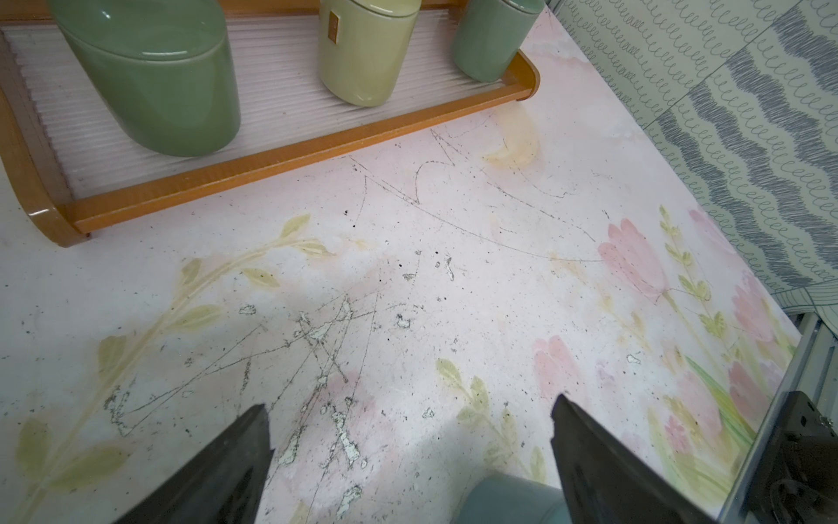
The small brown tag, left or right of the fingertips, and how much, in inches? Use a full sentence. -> Taken left-right from the claw, the small brown tag is located 2.4 inches left.
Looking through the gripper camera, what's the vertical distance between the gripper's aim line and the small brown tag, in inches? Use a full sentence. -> Relative to where the jaws point in the wrist view, the small brown tag is 5.5 inches up.
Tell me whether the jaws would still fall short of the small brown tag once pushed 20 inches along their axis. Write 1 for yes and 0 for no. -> 0
